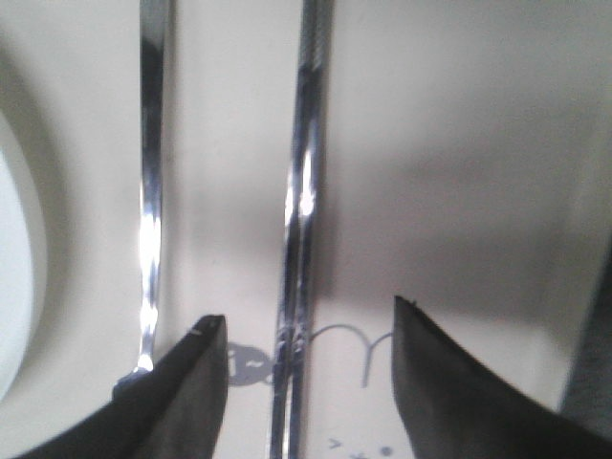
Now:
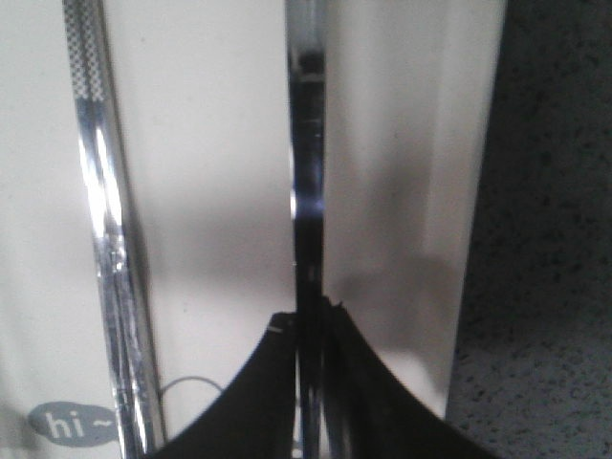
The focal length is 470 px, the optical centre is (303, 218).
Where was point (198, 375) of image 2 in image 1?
[347, 324]
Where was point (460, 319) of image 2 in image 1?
[596, 291]
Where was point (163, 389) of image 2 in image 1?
[314, 334]
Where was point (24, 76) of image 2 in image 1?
[256, 48]
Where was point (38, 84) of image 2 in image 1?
[267, 55]
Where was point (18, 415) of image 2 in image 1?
hidden
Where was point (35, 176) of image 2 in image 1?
[247, 133]
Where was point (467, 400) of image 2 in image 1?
[591, 368]
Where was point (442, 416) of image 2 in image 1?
[567, 382]
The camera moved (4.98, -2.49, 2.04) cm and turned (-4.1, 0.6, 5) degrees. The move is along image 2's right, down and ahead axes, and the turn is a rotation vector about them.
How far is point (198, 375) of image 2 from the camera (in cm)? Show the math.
In image 1: (347, 324)
Lens distortion: small
With the camera's turn undone = (347, 324) rotated by (4.1, -0.6, -5) degrees = (349, 285)
Disparity in x = 349 - 198 = 151 px
Pixels from centre = 349 - 303 = 46 px
Depth = (focal length * move right - pixels from centre * move ahead) / disparity = (470 * 4.98 - 46 * 2.04) / 151 = (2340.6 - 93.84) / 151 = 2246.76 / 151 = 14.9 cm
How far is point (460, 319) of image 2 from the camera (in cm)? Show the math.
In image 1: (596, 291)
Lens distortion: small
With the camera's turn undone = (596, 291) rotated by (4.1, -0.6, -5) degrees = (591, 231)
Disparity in x = 591 - 460 = 131 px
Pixels from centre = 591 - 303 = 288 px
Depth = (focal length * move right - pixels from centre * move ahead) / disparity = (470 * 4.98 - 288 * 2.04) / 131 = (2340.6 - 587.52) / 131 = 1753.08 / 131 = 13.4 cm
